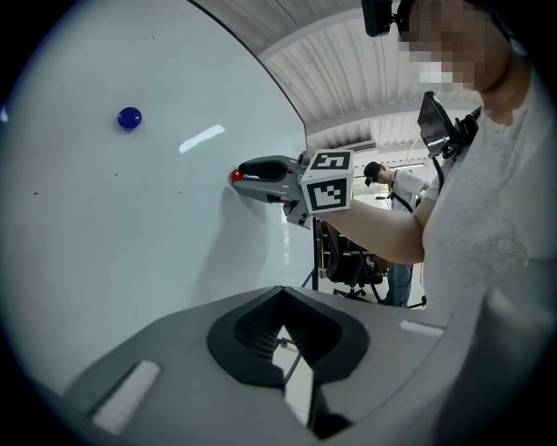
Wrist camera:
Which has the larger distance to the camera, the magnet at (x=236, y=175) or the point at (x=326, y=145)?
The point at (x=326, y=145) sits farther back.
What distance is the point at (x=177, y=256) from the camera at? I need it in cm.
That's 14.1 cm.
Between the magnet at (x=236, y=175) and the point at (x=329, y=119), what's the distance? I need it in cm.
It's about 298.9 cm.
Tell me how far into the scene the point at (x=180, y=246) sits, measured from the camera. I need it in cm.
It's 14.7 cm away.
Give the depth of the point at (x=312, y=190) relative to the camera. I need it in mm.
Approximately 163 mm.
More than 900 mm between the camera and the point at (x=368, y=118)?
yep
